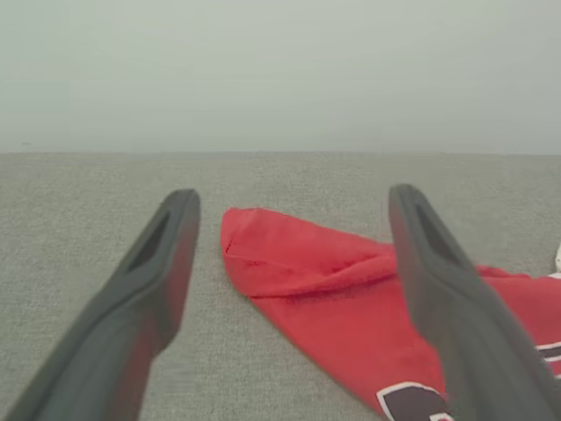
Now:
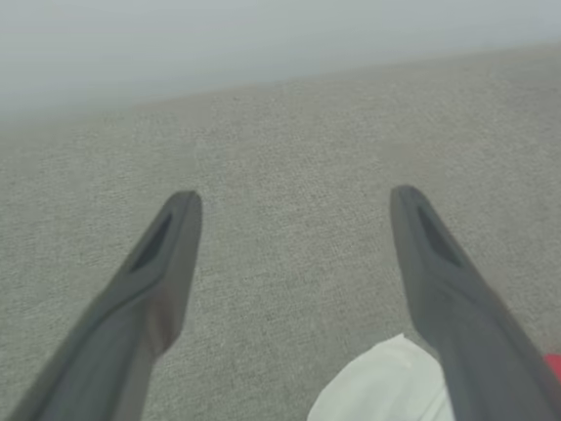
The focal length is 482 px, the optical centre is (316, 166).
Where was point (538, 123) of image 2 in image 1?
out of view
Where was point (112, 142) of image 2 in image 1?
[225, 167]
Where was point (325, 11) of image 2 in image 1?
[409, 109]
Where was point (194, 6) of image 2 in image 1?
[302, 91]
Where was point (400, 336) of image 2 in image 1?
hidden
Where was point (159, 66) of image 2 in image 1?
[265, 136]
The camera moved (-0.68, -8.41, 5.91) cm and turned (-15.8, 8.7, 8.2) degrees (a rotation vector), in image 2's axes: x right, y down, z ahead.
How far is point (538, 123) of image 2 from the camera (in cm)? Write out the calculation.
In image 1: out of view, so can't triangulate
Depth by eye ≈ 38.4 cm
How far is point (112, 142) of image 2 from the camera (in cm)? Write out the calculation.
In image 1: (225, 167)
Lens distortion: small
Without the rotation = (225, 167) rotated by (15.8, -8.7, -8.2) degrees = (133, 48)
Disparity in y = 48 − 142 = -94 px
Pixels from centre = 48 − 166 = -118 px
Depth = (focal length × move down − pixels from centre × move ahead) / disparity = (482 × (-8.41) − (-118) × 5.91) / (-94) = (-4053.62 − (-697.38)) / (-94) = -3356.24 / (-94) = 35.7 cm
